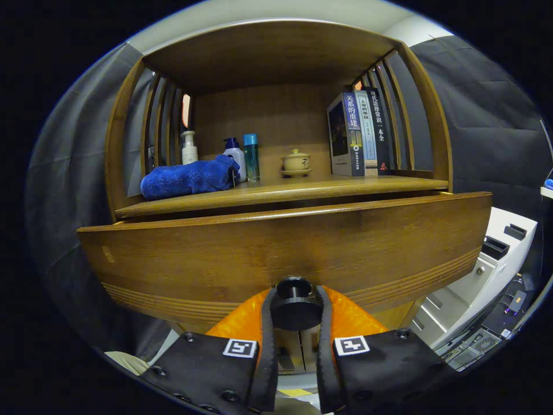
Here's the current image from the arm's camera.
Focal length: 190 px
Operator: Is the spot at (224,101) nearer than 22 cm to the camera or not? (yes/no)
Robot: no
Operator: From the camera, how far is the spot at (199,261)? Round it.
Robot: 14 cm
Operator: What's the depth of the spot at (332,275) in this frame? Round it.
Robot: 14 cm
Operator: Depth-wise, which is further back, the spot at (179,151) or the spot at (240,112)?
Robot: the spot at (240,112)
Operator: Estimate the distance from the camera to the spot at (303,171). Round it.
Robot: 49 cm
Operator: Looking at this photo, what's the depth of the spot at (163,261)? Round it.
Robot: 14 cm
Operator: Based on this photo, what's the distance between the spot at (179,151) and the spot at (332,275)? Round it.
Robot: 51 cm
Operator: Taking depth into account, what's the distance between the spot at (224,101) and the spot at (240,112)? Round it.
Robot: 8 cm
